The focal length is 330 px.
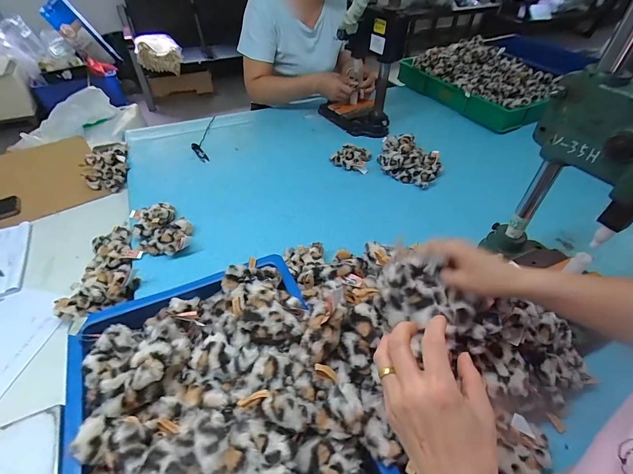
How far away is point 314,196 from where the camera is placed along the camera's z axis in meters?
0.972

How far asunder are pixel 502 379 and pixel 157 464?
41.2 cm

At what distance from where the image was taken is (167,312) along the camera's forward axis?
0.443m

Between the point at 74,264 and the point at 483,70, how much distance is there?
1.365m

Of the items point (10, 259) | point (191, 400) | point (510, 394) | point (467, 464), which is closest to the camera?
point (467, 464)

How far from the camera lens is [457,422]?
22.7 centimetres

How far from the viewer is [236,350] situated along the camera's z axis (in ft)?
1.272

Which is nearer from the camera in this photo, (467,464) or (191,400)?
(467,464)

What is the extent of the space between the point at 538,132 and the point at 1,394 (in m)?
0.962

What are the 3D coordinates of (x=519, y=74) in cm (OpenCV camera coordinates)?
(70.9, -56.8, 113.8)

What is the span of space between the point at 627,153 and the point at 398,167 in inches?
19.70

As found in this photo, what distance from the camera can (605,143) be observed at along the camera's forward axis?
446 mm

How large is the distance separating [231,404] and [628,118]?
60.0 cm

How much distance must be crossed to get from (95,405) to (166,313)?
125 mm

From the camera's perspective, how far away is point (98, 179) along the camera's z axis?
85.7cm

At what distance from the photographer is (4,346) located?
0.563 meters

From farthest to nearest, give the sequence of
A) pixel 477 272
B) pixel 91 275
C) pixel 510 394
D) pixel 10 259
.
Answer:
pixel 10 259, pixel 91 275, pixel 510 394, pixel 477 272

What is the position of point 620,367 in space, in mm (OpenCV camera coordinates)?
(469, 202, 503)

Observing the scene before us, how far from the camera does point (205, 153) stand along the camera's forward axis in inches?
37.87

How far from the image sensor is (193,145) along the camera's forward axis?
3.186 feet

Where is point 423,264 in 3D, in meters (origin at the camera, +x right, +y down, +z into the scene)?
(0.139, 0.036, 0.425)

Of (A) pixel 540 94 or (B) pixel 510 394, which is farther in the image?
(A) pixel 540 94

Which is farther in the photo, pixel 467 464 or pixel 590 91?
pixel 590 91
